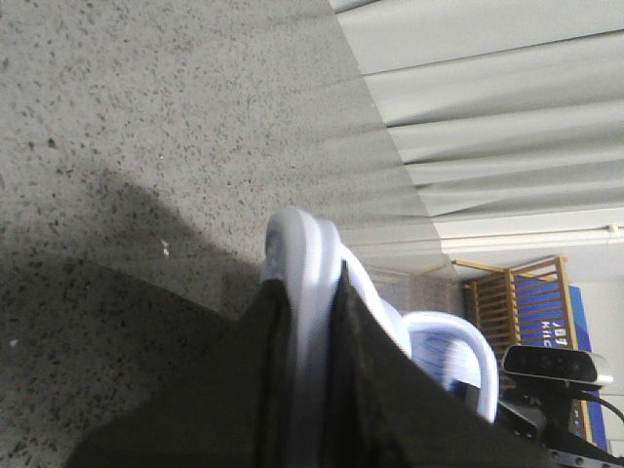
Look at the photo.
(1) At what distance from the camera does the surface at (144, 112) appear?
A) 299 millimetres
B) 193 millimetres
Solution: B
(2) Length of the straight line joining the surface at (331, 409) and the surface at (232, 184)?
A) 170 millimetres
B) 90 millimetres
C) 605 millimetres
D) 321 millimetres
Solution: A
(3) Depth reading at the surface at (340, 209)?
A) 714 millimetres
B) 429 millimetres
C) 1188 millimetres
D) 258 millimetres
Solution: B
